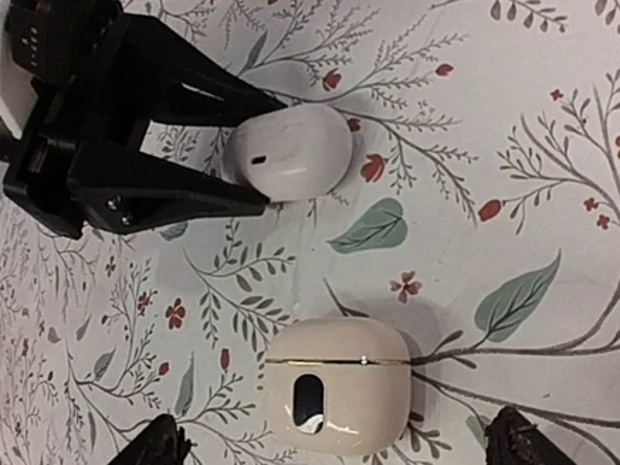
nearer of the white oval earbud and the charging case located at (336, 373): The charging case
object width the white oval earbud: 3.7 centimetres
